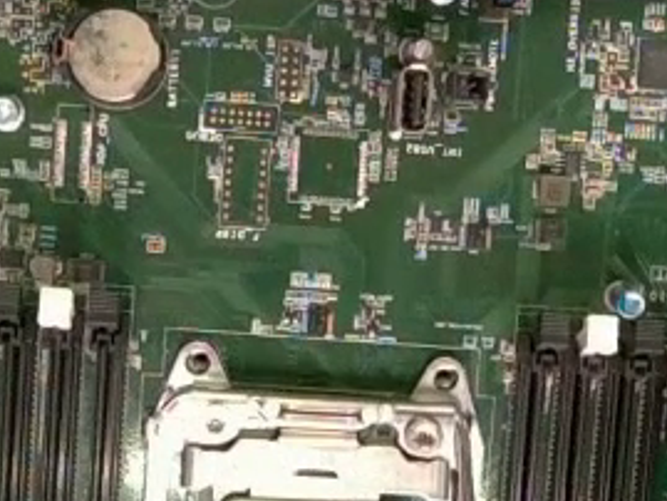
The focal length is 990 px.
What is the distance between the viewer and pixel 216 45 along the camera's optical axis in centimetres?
22.0

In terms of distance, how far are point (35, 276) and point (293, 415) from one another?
6.6 cm

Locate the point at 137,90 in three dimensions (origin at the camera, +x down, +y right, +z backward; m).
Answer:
(-0.035, -0.043, -0.214)

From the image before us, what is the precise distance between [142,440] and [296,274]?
0.052 meters

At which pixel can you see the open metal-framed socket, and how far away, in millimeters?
(303, 422), 221 millimeters

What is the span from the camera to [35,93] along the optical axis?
0.717 feet

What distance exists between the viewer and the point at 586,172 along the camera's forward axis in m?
0.227

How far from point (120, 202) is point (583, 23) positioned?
0.113 meters

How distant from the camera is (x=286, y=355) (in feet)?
0.740

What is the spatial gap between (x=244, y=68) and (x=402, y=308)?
66 millimetres

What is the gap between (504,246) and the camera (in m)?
0.227

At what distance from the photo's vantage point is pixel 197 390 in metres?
0.221

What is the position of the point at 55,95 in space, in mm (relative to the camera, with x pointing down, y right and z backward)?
(-35, -63, -219)

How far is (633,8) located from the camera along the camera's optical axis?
0.226 m

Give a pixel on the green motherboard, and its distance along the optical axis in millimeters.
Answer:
(345, 236), 224 millimeters

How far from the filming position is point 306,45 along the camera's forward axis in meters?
0.222
